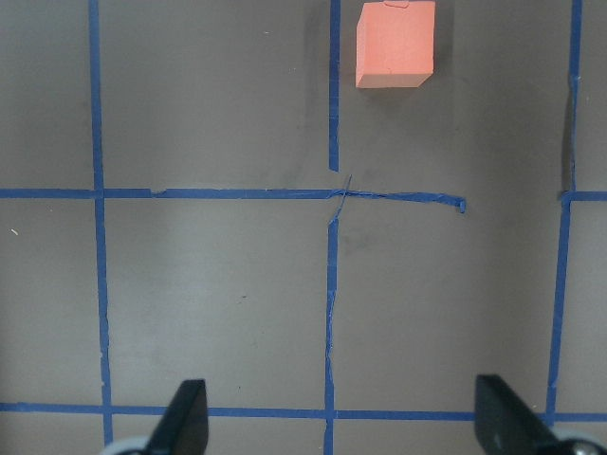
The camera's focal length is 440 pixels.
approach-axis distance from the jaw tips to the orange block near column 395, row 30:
0.237 m.
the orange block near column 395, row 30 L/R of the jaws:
Right.
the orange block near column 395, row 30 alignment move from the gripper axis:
Right by 0.062 m, up by 0.203 m.
